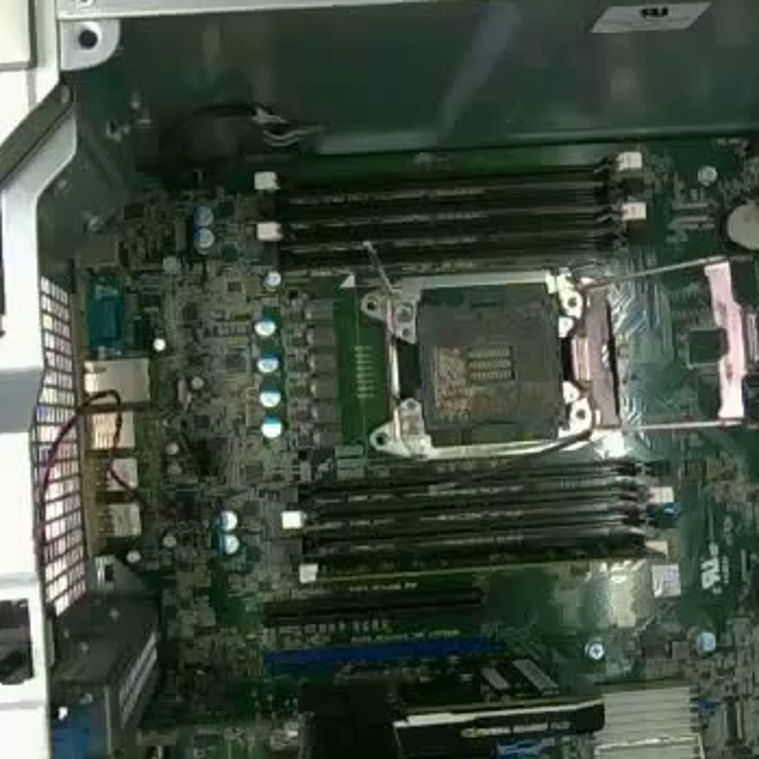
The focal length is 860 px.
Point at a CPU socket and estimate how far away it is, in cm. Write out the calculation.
Position in the image: (503, 370)
Opposite edges: (391, 370), (612, 358)
Size in pixels = sqrt((612 - 391)^2 + (370 - 358)^2) = 221 px
Real size: about 9.1 cm
Depth = focal length * real size / size in pixels = 860 * 9.1 / 221 = 35.4 cm
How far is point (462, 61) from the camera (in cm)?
26.7
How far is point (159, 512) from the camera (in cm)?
35.2
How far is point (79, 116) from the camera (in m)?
0.23
